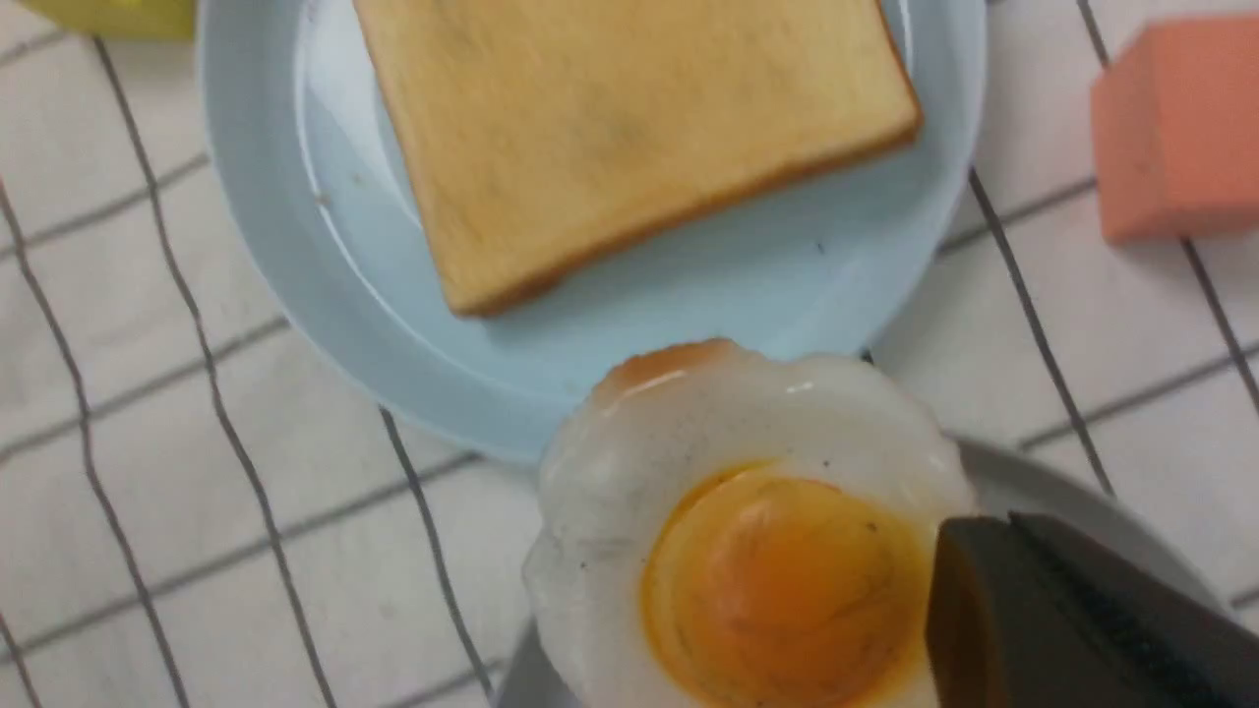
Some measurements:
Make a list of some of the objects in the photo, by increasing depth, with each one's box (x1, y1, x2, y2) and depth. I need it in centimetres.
- gray plate: [496, 441, 1230, 708], 20.7 cm
- toast slice: [356, 0, 922, 317], 20.9 cm
- light blue plate: [200, 0, 987, 463], 23.5 cm

